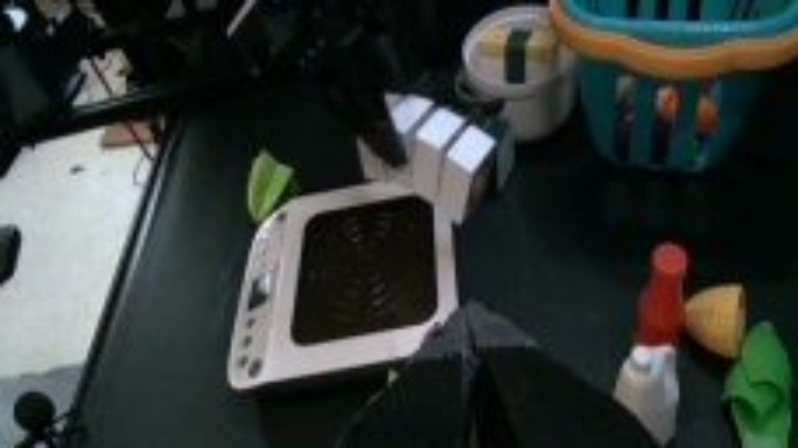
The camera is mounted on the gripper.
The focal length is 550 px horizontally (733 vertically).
the stove measured width = 16.6 centimetres.
viewer distance to the teal basket = 55.5 centimetres.
the stove depth value = 40.2 centimetres.
